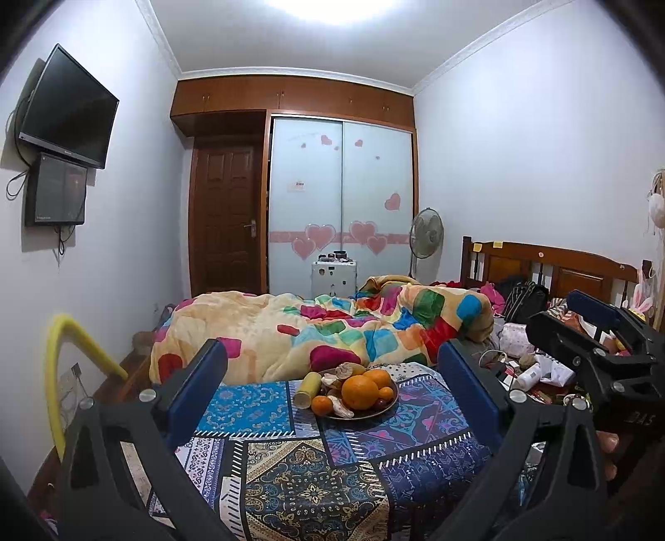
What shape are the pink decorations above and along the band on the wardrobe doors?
Heart-shaped
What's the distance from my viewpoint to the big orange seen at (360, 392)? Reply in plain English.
The distance between the lens and the big orange seen at (360, 392) is 15.6 in.
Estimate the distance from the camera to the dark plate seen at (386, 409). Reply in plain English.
The camera is separated from the dark plate seen at (386, 409) by 15.4 in.
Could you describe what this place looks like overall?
It's a lived-in bedroom with white walls, a brown wooden door and a sliding-door wardrobe decorated with pink hearts. A colorful blanket lies rumpled on the bed, and a plate of fruit sits on patterned fabric in front of it. There's a screen mounted on the left wall, a standing fan at the back and a cluttered pile of belongings on the right.
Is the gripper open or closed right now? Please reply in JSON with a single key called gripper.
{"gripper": "open"}
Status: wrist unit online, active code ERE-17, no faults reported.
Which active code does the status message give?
ERE-17
